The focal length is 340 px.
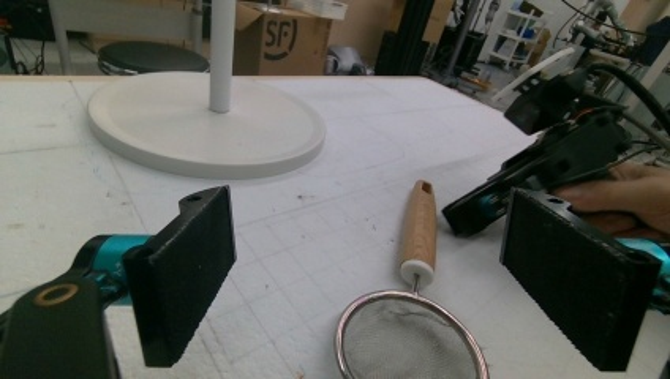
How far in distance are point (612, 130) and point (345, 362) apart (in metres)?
0.232

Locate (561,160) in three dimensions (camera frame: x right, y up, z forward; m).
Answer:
(0.157, 0.020, 0.236)

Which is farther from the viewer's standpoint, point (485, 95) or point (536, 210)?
point (485, 95)

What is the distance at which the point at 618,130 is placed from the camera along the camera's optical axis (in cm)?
23.1

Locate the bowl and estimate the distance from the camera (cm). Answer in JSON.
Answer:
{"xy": [410, 338], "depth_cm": 17.8}

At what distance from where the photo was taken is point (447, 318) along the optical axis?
0.610 feet

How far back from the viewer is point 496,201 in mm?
246

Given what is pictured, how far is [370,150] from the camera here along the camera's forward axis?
357 mm

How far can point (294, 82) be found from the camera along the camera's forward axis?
48.2 cm

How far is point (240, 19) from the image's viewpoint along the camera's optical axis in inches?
62.68

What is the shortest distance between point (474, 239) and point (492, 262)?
0.082ft

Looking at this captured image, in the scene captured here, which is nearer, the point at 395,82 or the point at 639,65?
the point at 395,82

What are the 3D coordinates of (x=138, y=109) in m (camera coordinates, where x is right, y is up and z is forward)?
(-0.169, 0.069, 0.293)

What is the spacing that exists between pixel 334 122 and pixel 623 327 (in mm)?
353

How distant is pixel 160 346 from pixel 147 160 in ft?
0.705

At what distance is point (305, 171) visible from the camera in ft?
0.964

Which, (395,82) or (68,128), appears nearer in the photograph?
(68,128)

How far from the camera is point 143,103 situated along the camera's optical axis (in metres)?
0.306
